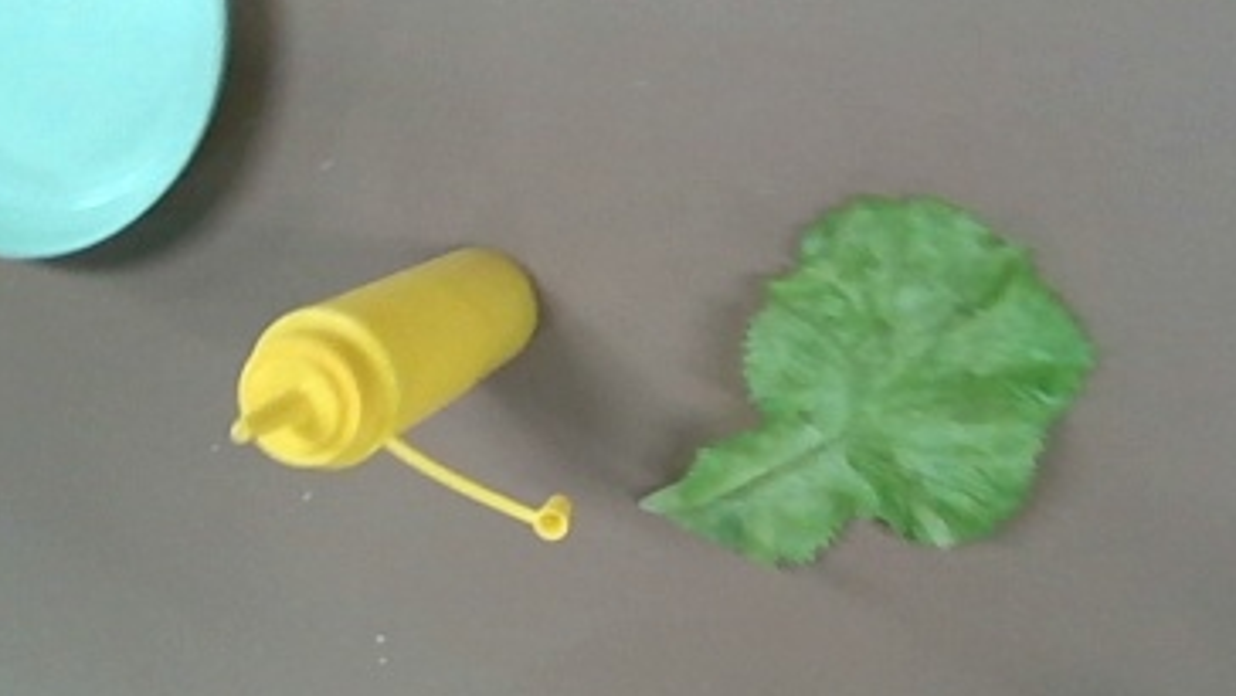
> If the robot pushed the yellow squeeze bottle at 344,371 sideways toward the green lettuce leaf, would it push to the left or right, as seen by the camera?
right
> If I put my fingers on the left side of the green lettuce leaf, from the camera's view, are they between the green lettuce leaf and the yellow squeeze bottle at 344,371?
yes
